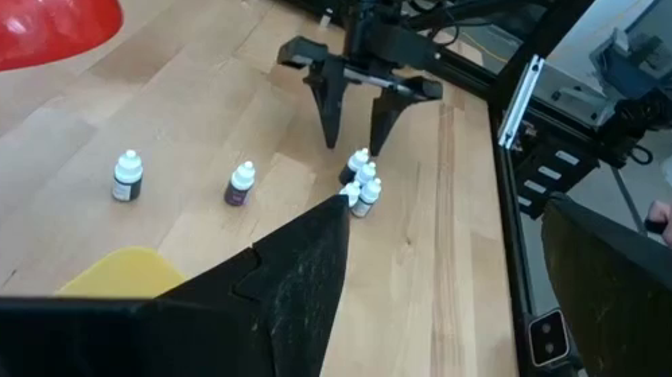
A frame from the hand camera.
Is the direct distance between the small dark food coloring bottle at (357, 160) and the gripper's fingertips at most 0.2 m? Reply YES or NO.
NO

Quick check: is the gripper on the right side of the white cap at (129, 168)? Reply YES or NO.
YES

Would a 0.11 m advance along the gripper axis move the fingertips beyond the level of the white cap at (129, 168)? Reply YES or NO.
NO

